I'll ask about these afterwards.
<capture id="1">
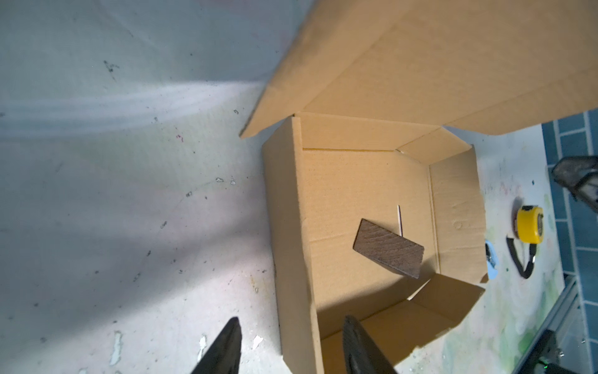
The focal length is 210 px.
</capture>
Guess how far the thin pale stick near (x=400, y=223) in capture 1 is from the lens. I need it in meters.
0.23 meters

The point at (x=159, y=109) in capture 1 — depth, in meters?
0.13 meters

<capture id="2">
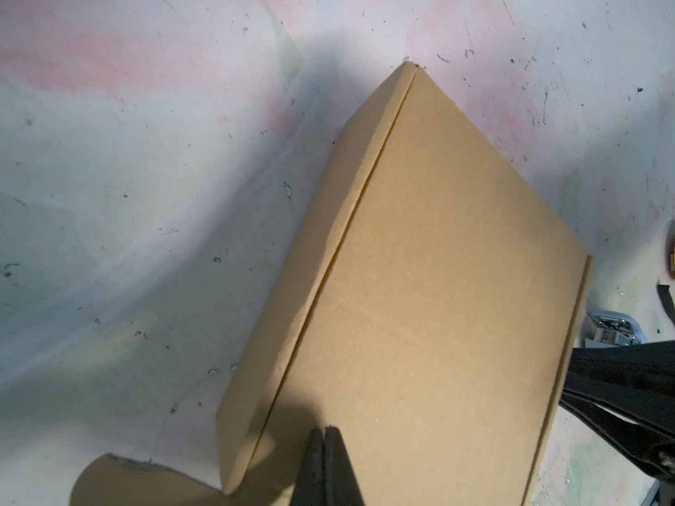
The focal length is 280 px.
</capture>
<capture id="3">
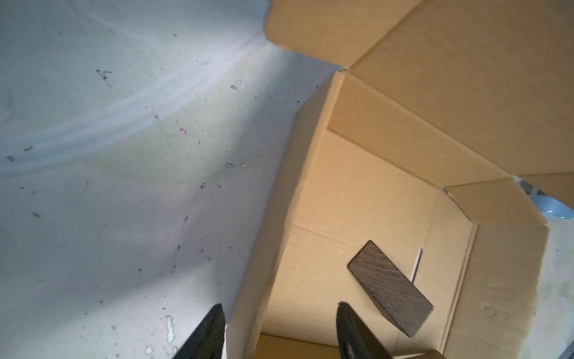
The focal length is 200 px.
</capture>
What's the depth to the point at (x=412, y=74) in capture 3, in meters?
0.09 meters

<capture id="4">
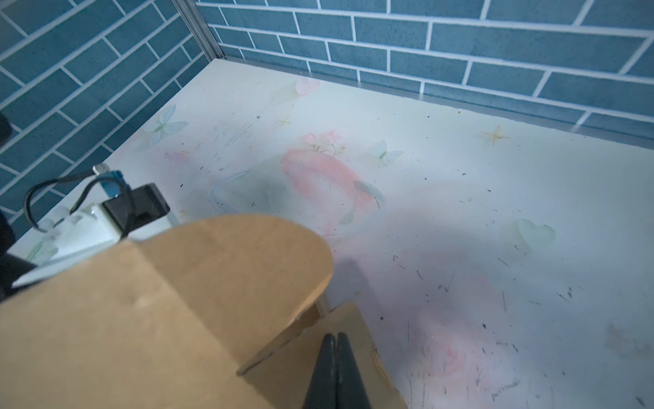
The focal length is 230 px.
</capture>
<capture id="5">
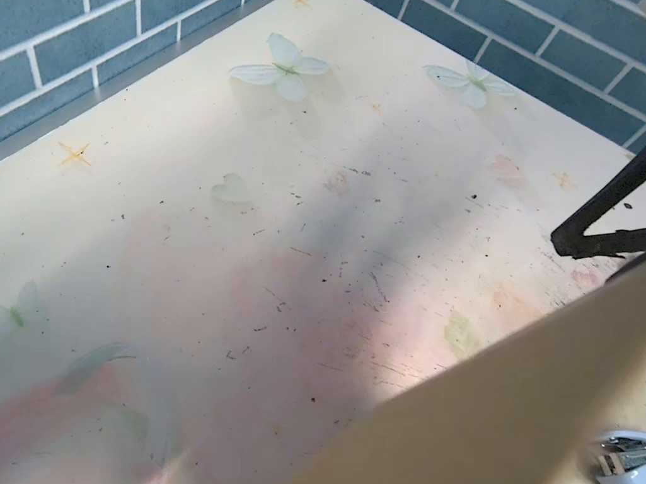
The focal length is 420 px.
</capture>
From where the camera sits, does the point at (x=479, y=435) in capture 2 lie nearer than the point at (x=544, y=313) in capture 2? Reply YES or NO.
YES

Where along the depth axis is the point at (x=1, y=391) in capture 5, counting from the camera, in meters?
0.22 meters

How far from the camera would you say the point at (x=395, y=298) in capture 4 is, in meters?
0.25 meters

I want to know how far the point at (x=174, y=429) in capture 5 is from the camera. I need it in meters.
0.24 meters

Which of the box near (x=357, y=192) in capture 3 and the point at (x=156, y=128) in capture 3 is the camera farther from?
The box near (x=357, y=192) in capture 3

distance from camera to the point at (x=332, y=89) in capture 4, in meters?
0.43 meters

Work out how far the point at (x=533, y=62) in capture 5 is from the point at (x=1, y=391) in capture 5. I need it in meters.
0.70 meters

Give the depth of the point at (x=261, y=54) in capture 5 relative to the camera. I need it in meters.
0.50 meters

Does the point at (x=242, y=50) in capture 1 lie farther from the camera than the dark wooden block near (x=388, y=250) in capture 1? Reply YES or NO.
NO

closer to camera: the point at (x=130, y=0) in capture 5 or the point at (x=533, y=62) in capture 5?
The point at (x=130, y=0) in capture 5

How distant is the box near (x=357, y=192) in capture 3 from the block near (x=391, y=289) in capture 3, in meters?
0.08 meters

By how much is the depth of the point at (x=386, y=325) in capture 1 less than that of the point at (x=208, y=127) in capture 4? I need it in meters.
0.27 meters

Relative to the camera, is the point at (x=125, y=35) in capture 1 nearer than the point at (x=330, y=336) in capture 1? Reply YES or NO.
YES

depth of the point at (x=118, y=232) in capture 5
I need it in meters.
0.31 meters

